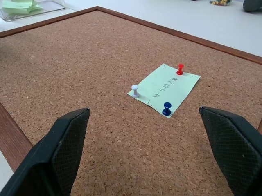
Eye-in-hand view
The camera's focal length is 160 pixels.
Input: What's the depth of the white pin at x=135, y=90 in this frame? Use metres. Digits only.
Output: 0.159
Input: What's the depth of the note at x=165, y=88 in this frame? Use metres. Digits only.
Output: 0.176
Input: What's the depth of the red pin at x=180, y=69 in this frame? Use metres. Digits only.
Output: 0.193
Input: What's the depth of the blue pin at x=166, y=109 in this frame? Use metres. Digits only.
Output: 0.145
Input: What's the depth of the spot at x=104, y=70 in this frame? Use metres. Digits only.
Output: 0.200
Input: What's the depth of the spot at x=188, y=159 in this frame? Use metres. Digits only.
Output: 0.120
